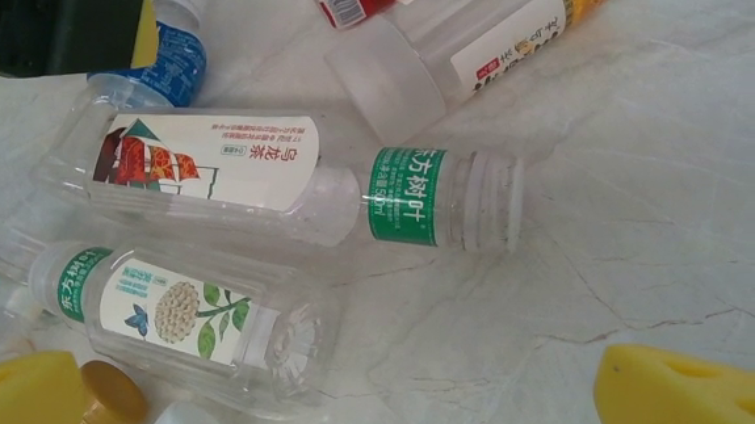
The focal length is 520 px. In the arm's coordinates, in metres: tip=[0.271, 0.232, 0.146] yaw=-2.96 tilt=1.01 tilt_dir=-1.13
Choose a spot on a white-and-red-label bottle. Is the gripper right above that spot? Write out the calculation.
White-and-red-label bottle: pixel (212, 163)
Spot straight below the gripper: (468, 421)
Gap right in the picture: about -0.085 m
Gap up in the picture: about 0.101 m
Picture right, in the arm's axes = (cos(yaw), sin(yaw)) = (cos(-2.96), sin(-2.96)) = (-0.984, -0.181)
Picture up, in the arm's axes = (-sin(yaw), cos(yaw)) = (0.181, -0.984)
Move = gap right * picture right + gap up * picture up = -0.085 * (-0.984, -0.181) + 0.101 * (0.181, -0.984) = (0.102, -0.084) m
Goal = tip + move = (0.271, 0.232) + (0.102, -0.084) = (0.373, 0.148) m
Distance to move = sqrt(0.102^2 + (-0.084)^2) = 0.132 m
Lined up (within 0.02 m)? 0.132 >= 0.02, so no
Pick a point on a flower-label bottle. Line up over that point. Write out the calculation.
Flower-label bottle: pixel (164, 309)
Spot straight below the gripper: (468, 421)
Gap right in the picture: about -0.106 m
Gap up in the picture: about 0.042 m
Picture right, in the arm's axes = (cos(yaw), sin(yaw)) = (cos(-2.96), sin(-2.96)) = (-0.984, -0.181)
Picture up, in the arm's axes = (-sin(yaw), cos(yaw)) = (0.181, -0.984)
Move = gap right * picture right + gap up * picture up = -0.106 * (-0.984, -0.181) + 0.042 * (0.181, -0.984) = (0.112, -0.022) m
Goal = tip + move = (0.271, 0.232) + (0.112, -0.022) = (0.383, 0.210) m
Distance to move = sqrt(0.112^2 + (-0.022)^2) = 0.114 m
Lined up to begin with (within 0.02 m)? 0.114 >= 0.02, so no
